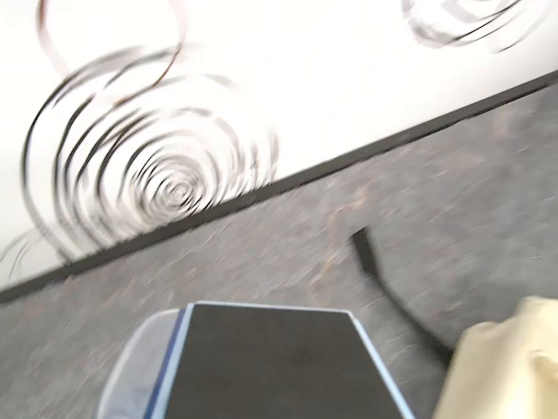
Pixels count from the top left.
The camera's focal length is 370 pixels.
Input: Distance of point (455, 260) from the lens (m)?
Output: around 0.458 m
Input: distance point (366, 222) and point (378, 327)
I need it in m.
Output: around 0.138 m
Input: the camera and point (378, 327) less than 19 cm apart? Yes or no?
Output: no
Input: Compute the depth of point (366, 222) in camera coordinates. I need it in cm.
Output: around 48.7 cm
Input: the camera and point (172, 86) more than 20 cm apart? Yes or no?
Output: yes
